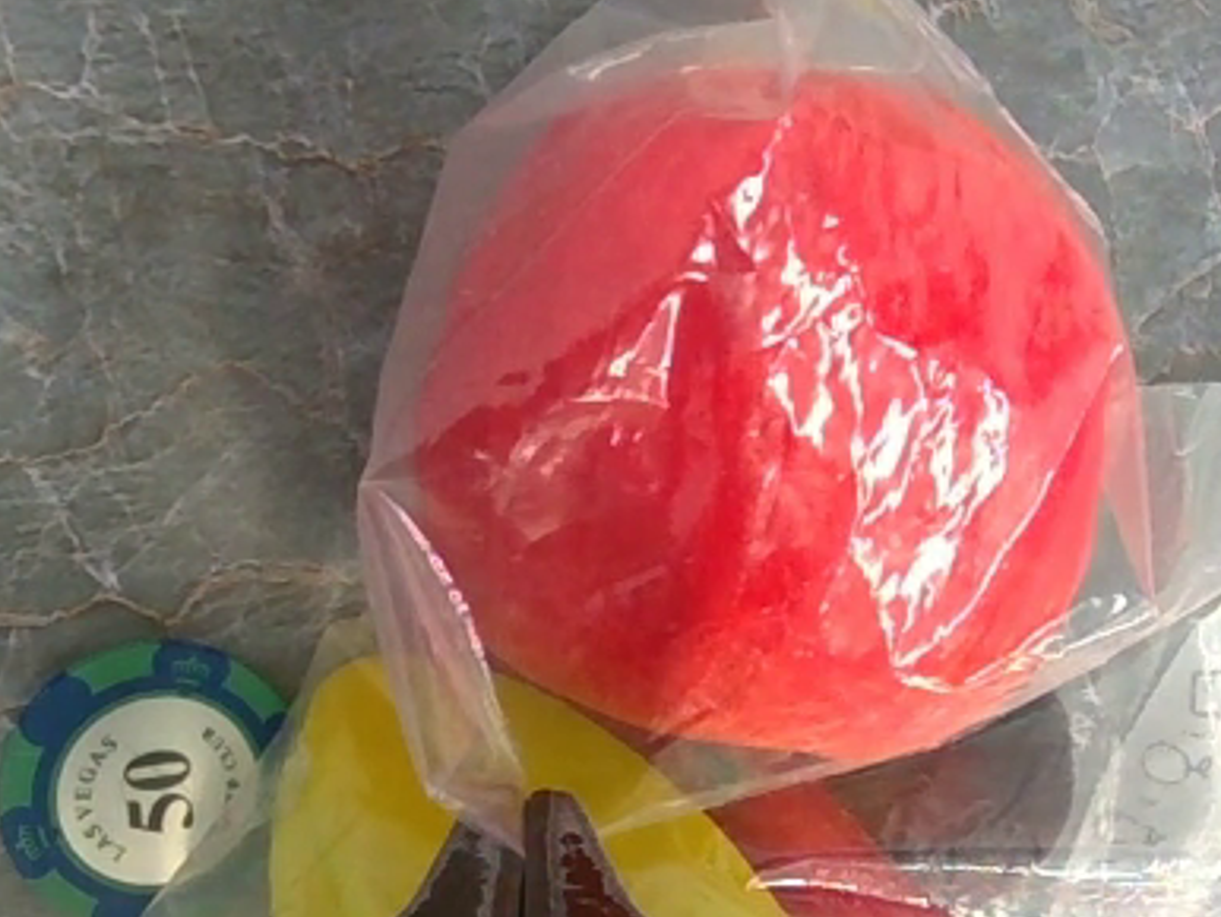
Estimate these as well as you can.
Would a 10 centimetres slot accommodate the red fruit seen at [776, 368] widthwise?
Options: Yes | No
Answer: Yes
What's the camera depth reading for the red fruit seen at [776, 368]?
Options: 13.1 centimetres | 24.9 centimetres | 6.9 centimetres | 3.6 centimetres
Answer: 13.1 centimetres
